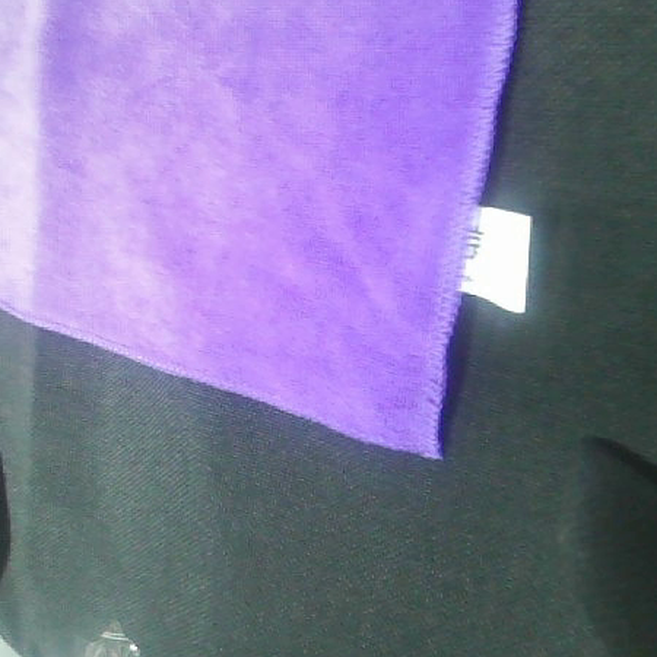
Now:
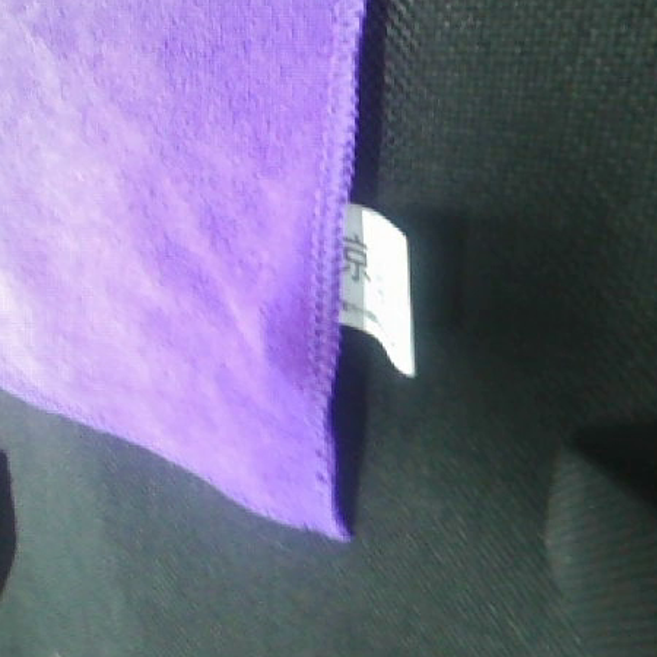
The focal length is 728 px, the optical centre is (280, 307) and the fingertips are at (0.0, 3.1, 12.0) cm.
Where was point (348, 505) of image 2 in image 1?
[443, 430]
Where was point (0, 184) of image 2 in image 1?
[163, 193]
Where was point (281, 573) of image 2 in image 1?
[376, 493]
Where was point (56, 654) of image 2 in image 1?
[113, 621]
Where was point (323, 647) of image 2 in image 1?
[402, 558]
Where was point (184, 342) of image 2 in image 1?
[316, 312]
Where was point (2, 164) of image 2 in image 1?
[168, 178]
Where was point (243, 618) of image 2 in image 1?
[331, 543]
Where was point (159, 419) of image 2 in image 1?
[281, 375]
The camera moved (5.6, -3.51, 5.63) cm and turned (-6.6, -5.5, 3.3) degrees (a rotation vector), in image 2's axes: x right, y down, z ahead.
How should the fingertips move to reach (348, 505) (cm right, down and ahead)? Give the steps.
Same point in image 1: (443, 430)
Lens distortion: small
Corrected for the turn = (443, 430) rotated by (6.6, 5.5, -3.3) degrees = (520, 335)
Shift in x = 520 - 348 = 172 px
Pixels from centre = 520 - 280 = 240 px
Depth = (focal length × move right - pixels from centre × move ahead) / shift = (728 × 5.6 - 240 × 5.63) / 172 = (4076.8 - 1351.2) / 172 = 2725.6 / 172 = 15.8 cm
Right of the camera = (x - centre x) × depth / focal length = (348 - 280) × 15.8 / 728 = 1.5 cm
Down from the camera = (y - centre y) × depth / focal length = (505 - 307) × 15.8 / 728 = 4.3 cm
From the fingertips = (right, down, depth) - fingertips = (1.5, 4.3, 15.8) - (0.0, 3.1, 12.0) = (1.5, 1.2, 3.8) cm
Would closing now pinch that exact spot? no
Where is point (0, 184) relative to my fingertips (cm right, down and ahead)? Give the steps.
Same point in image 1: (163, 193)
Lens distortion: small
Corrected for the turn = (163, 193) rotated by (6.6, 5.5, -3.3) degrees = (223, 112)
Shift in x = 223 - 0 = 223 px
Pixels from centre = 223 - 280 = -57 px
Depth = (focal length × move right - pixels from centre × move ahead) / shift = (728 × 5.6 - (-57) × 5.63) / 223 = (4076.8 - (-320.91)) / 223 = 4397.71 / 223 = 19.7 cm
Right of the camera = (x - centre x) × depth / focal length = (0 - 280) × 19.7 / 728 = -7.6 cm
Down from the camera = (y - centre y) × depth / focal length = (184 - 307) × 19.7 / 728 = -3.3 cm
From the fingertips = (right, down, depth) - fingertips = (-7.6, -3.3, 19.7) - (0.0, 3.1, 12.0) = (-7.6, -6.4, 7.7) cm
Would closing now pinch that exact spot? no
